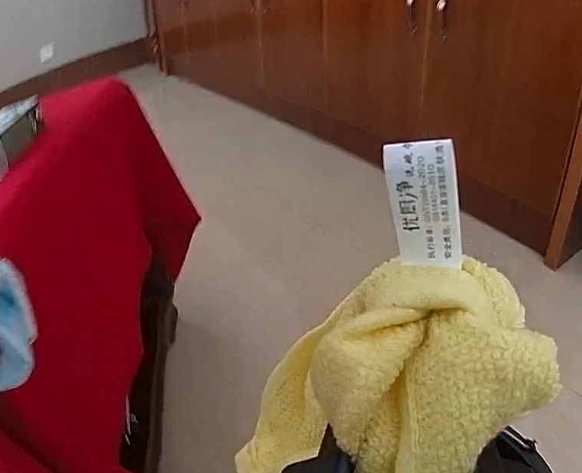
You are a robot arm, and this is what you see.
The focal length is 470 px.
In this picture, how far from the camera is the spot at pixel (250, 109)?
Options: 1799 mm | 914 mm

1799 mm

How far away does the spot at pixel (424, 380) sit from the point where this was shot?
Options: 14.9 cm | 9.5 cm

9.5 cm

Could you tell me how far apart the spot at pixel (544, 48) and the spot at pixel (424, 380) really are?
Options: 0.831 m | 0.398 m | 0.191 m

0.831 m

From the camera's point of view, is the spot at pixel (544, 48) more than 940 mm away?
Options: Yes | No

No

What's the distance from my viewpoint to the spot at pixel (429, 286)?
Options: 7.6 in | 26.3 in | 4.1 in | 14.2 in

4.1 in

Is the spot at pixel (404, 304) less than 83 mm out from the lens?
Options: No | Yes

No

